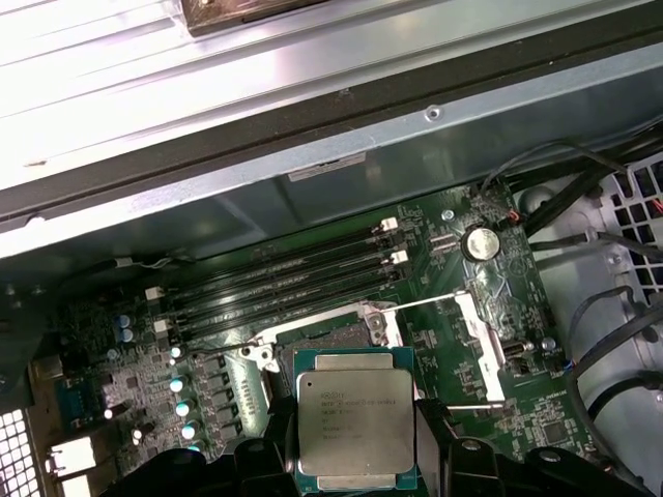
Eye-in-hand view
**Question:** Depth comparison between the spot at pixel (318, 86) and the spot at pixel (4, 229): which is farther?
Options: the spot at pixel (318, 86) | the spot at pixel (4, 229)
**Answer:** the spot at pixel (318, 86)

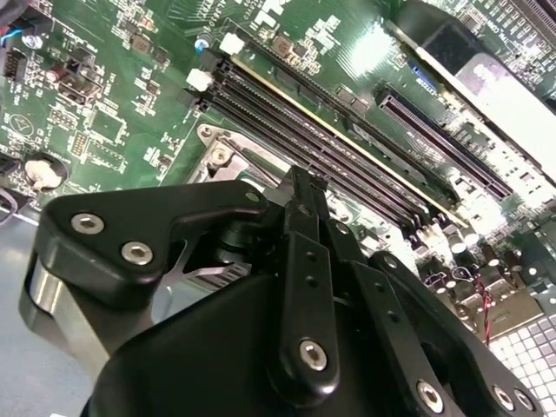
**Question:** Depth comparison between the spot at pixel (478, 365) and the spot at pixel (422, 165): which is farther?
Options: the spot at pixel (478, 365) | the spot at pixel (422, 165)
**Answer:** the spot at pixel (422, 165)

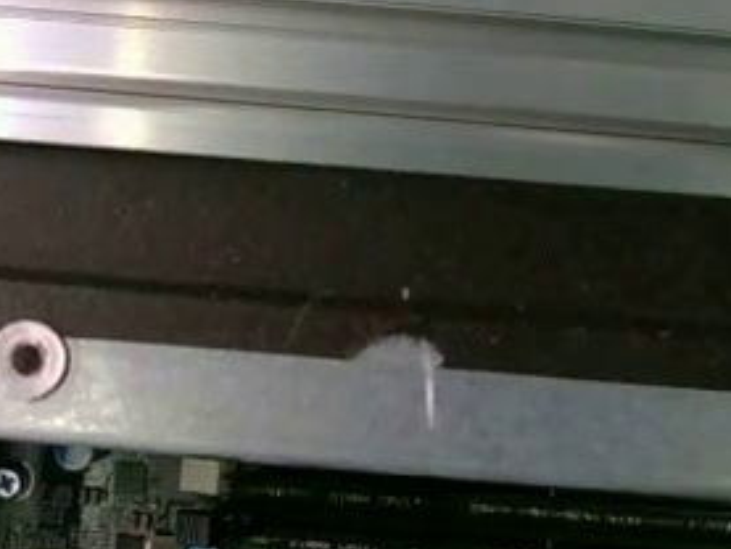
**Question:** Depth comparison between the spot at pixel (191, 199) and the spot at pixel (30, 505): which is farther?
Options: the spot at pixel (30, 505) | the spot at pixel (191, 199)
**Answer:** the spot at pixel (30, 505)

